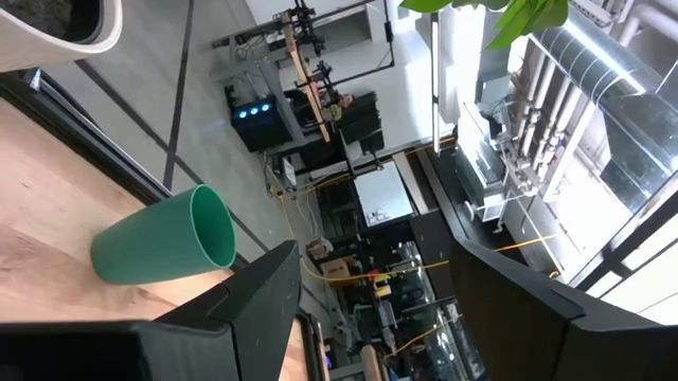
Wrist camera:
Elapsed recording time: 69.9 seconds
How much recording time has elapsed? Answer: The elapsed recording time is 69.9 seconds.
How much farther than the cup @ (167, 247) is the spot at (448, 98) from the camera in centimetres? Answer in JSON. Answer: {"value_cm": 455}
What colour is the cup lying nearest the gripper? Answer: The cup is green.
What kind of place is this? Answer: An indoor workshop or lab
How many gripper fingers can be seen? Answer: Two gripper fingers can be seen.
